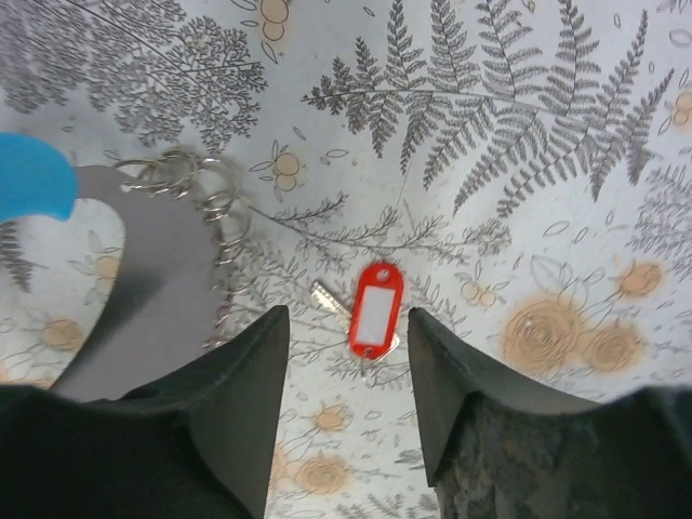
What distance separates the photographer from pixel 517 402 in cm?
6.8

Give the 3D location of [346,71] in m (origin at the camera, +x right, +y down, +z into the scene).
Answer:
(-0.001, -0.079, 0.173)

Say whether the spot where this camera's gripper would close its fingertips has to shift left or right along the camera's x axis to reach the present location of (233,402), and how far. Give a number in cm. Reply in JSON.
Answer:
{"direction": "left", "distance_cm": 2.2}

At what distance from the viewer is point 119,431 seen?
46 mm

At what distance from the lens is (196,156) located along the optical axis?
180 mm

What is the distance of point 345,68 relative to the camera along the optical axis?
0.566 ft

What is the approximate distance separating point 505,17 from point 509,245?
97 mm

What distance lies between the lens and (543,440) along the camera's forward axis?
4.7cm

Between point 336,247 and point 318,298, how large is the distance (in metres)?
0.027

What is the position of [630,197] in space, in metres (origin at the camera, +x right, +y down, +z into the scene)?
(0.132, -0.032, 0.197)

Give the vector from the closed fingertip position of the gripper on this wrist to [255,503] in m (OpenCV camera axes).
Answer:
(-0.022, 0.038, -0.050)

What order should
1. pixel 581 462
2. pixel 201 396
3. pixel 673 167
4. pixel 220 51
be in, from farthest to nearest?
pixel 673 167 → pixel 220 51 → pixel 201 396 → pixel 581 462

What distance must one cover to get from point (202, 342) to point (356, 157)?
115mm

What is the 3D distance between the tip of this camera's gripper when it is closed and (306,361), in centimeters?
7.4

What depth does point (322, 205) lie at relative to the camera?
18.9 cm

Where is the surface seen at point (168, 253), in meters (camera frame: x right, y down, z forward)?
(-0.083, -0.005, 0.192)

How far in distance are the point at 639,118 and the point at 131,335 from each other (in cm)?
25.5

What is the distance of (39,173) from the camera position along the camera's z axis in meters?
0.131

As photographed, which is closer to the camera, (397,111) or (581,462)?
(581,462)

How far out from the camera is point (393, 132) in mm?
181

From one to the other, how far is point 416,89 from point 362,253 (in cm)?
7.5

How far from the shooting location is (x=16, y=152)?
0.416 feet

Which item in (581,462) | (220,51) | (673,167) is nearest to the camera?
(581,462)

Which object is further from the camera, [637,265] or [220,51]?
[637,265]

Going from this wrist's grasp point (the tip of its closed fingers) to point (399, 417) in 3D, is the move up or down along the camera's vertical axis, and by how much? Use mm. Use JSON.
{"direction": "down", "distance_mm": 64}

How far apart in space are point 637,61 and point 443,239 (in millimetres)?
111

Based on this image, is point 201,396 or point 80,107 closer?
point 201,396
